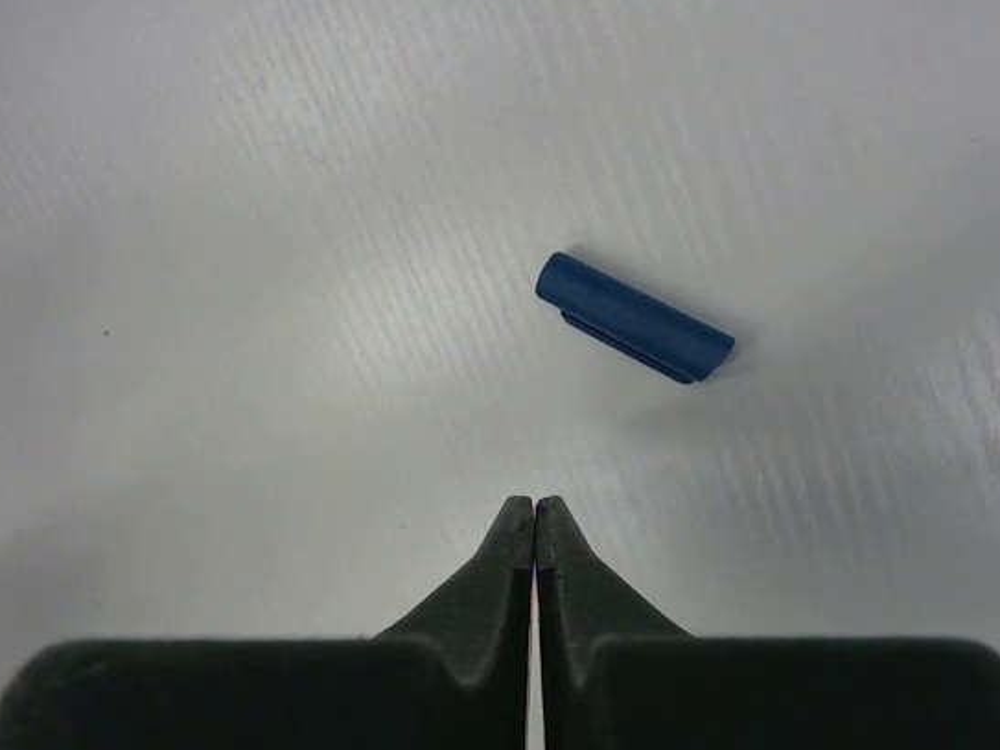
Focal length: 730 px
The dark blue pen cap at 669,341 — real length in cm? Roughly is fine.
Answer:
4 cm
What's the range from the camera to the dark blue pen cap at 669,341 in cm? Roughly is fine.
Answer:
15 cm
